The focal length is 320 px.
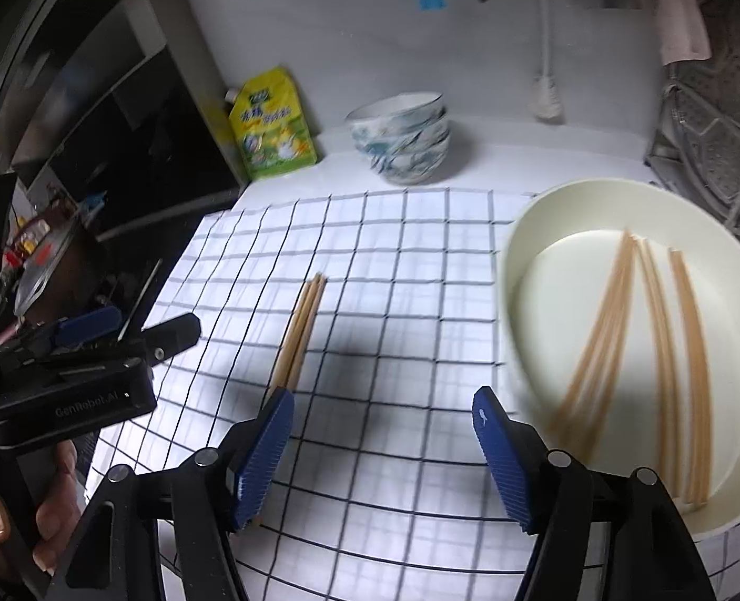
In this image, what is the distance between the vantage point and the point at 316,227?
37.7 cm

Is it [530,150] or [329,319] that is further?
[530,150]

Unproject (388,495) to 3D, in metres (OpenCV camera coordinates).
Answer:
(0.012, 0.136, 0.198)

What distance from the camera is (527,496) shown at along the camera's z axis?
6.2cm

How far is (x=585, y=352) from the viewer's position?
0.648 feet

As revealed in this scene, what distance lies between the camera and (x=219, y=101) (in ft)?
1.35

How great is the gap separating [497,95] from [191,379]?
20.85 inches

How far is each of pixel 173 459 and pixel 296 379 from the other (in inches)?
6.14

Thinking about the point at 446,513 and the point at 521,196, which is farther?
the point at 521,196

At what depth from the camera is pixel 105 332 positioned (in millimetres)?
180

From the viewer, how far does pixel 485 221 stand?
0.32m

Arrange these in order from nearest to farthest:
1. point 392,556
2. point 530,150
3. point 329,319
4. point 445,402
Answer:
1. point 392,556
2. point 445,402
3. point 329,319
4. point 530,150

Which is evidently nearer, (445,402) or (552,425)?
(552,425)

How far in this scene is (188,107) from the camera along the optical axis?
14.58 inches

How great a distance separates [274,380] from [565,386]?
0.23 m

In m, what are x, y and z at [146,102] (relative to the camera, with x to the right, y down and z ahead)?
(-0.360, -0.322, 0.352)

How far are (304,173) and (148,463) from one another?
45.9cm

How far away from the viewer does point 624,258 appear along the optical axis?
0.23 metres

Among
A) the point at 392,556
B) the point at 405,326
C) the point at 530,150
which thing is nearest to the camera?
the point at 392,556

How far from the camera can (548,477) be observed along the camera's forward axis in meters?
0.07

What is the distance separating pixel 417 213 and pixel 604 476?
31.7cm

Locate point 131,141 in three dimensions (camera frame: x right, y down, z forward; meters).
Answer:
(-0.435, -0.295, 0.416)

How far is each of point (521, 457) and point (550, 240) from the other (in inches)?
9.39
